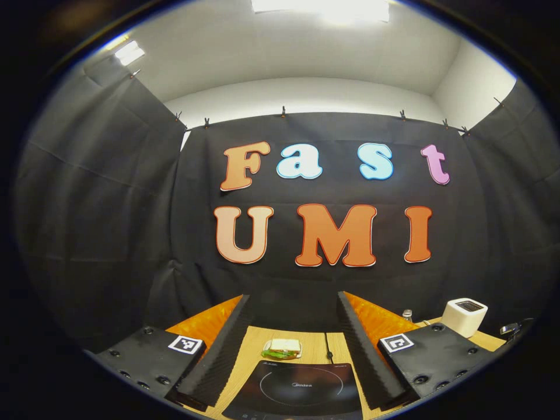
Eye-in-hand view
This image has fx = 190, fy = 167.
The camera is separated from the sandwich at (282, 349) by 16.6 inches.
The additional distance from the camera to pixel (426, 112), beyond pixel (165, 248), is 22.0 inches.
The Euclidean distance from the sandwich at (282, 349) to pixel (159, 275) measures 25.0 inches.
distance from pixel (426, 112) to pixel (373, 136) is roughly 63.3 inches
